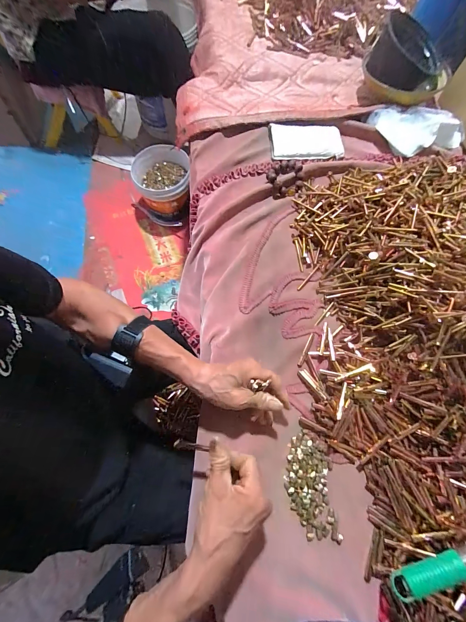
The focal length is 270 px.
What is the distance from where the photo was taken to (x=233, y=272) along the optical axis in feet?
1.635

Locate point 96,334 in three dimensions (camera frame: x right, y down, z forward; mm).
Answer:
(-198, 34, 392)

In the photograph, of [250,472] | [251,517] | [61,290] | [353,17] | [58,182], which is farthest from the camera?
[58,182]

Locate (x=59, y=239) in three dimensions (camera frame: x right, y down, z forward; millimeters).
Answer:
(-653, -269, 1019)

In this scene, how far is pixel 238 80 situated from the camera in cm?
64.6

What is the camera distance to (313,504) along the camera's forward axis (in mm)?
386

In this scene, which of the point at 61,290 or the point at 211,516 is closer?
the point at 211,516

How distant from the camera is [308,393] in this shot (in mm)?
437

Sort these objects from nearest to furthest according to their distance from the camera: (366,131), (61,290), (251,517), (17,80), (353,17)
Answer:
(251,517), (61,290), (366,131), (353,17), (17,80)

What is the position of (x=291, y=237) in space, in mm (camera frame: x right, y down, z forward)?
(114, -144, 531)

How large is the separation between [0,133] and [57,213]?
1.320ft

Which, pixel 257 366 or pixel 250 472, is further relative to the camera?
pixel 257 366

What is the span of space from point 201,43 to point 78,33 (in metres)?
0.384

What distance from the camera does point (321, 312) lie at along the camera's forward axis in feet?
1.588

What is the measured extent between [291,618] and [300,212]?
630 millimetres

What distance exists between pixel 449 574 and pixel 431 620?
0.259 feet

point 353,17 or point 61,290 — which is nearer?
point 61,290

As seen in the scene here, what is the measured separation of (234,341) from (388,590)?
0.387 m

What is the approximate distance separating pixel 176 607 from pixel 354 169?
2.380 feet

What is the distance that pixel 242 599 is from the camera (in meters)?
0.355

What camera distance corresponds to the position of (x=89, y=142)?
3.720 feet

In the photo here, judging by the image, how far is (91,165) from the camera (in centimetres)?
110.3

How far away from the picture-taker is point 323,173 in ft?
1.895
